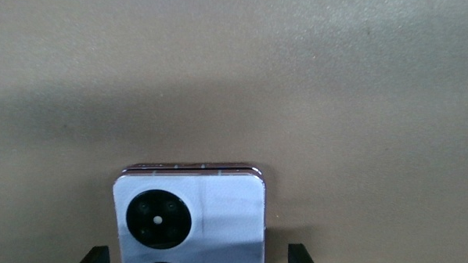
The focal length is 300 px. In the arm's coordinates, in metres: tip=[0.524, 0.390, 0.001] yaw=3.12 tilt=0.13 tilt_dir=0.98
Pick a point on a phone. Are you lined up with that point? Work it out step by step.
Phone: at (190, 218)
Going straight down, the gripper lands at: (199, 250)
Error right in the image ~ -0.001 m
Error up in the image ~ 0.029 m
Image right, in the arm's axes = (cos(yaw), sin(yaw)) = (cos(3.12), sin(3.12)) = (-1.000, 0.022)
Image up, in the arm's axes = (-sin(yaw), cos(yaw)) = (-0.022, -1.000)
Move = error right * image right + error up * image up = -0.001 * (-1.000, 0.022) + 0.029 * (-0.022, -1.000) = (0.000, -0.029) m
Target = tip + move = (0.524, 0.390) + (0.000, -0.029) = (0.524, 0.361) m
Distance to move = sqrt(0.000**2 + (-0.029)**2) = 0.029 m
Lined up (within 0.02 m)? 0.029 >= 0.02, so no
